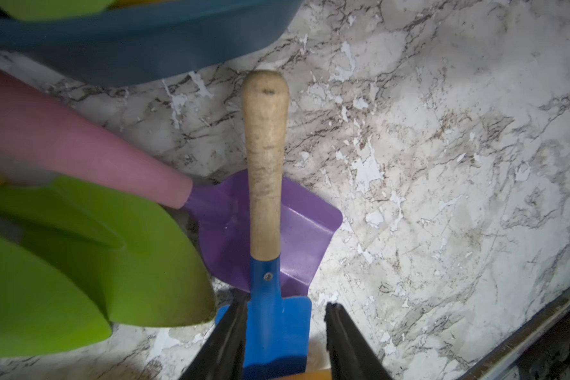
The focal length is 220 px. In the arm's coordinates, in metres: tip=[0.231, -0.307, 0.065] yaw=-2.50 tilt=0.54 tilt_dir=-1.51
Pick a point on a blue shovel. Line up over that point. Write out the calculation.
Blue shovel: at (279, 317)
Spot straight below the gripper: (267, 281)
Offset right in the picture ~ 0.009 m
Offset up in the picture ~ -0.026 m
Picture right, in the arm's axes = (cos(yaw), sin(yaw)) = (cos(-2.50), sin(-2.50)) = (-0.801, -0.598)
Picture up, in the arm's axes = (-sin(yaw), cos(yaw)) = (0.598, -0.801)
Move = offset right * picture right + offset up * picture up = 0.009 * (-0.801, -0.598) + (-0.026) * (0.598, -0.801) = (-0.023, 0.015) m
Goal = tip + move = (0.231, -0.307) + (-0.023, 0.015) = (0.208, -0.292) m
Distance to move = sqrt((-0.023)**2 + 0.015**2) = 0.027 m
Lined up before the move (within 0.02 m)? 0.027 >= 0.02, so no
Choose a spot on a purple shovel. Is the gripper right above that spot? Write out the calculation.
Purple shovel: at (37, 132)
Spot straight below the gripper: (267, 281)
Offset right in the picture ~ -0.085 m
Offset up in the picture ~ 0.070 m
Picture right, in the arm's axes = (cos(yaw), sin(yaw)) = (cos(-2.50), sin(-2.50)) = (-0.801, -0.598)
Picture up, in the arm's axes = (-sin(yaw), cos(yaw)) = (0.598, -0.801)
Move = offset right * picture right + offset up * picture up = -0.085 * (-0.801, -0.598) + 0.070 * (0.598, -0.801) = (0.110, -0.005) m
Goal = tip + move = (0.231, -0.307) + (0.110, -0.005) = (0.341, -0.312) m
Distance to move = sqrt(0.110**2 + (-0.005)**2) = 0.110 m
Lined up (within 0.02 m)? 0.110 >= 0.02, so no
